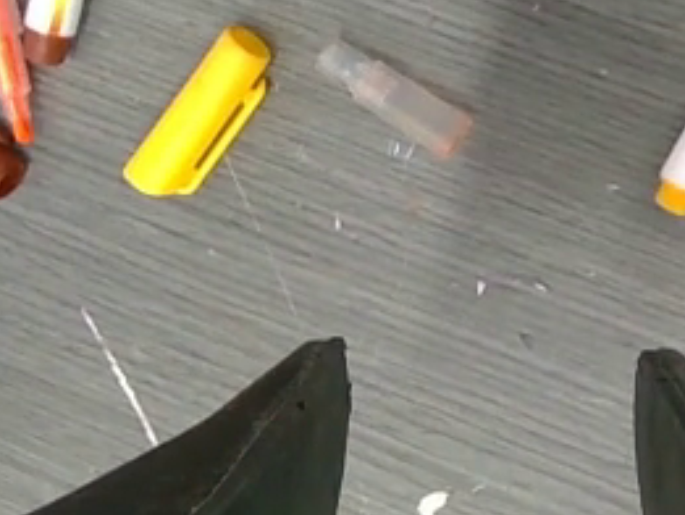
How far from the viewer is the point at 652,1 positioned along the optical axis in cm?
18.8

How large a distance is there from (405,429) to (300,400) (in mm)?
125

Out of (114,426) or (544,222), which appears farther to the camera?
(114,426)

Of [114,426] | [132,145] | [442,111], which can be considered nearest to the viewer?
[442,111]

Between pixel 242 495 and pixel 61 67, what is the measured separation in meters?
0.17

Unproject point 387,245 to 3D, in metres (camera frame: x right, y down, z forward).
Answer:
(0.010, -0.003, 0.226)

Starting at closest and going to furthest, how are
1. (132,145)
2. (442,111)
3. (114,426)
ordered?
(442,111), (132,145), (114,426)

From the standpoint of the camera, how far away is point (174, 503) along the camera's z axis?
0.296 feet

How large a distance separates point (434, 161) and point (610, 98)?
0.130ft

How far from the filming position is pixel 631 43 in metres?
0.19

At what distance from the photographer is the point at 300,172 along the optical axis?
0.23m

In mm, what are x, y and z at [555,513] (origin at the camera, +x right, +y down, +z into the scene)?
(49, 59, 232)

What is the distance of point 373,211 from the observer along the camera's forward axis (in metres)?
0.23

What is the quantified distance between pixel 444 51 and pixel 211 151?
0.186 ft

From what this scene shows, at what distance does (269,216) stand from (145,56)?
44 mm

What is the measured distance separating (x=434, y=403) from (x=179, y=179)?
7.5 cm

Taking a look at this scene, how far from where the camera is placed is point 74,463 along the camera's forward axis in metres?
0.28

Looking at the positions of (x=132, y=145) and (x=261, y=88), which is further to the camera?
(x=132, y=145)

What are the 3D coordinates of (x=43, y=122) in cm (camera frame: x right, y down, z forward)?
(-6.8, -3.1, 25.0)

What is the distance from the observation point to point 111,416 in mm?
272

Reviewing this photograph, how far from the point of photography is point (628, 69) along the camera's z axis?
0.19 meters

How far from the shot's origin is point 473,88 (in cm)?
20.7

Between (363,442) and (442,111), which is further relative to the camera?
(363,442)
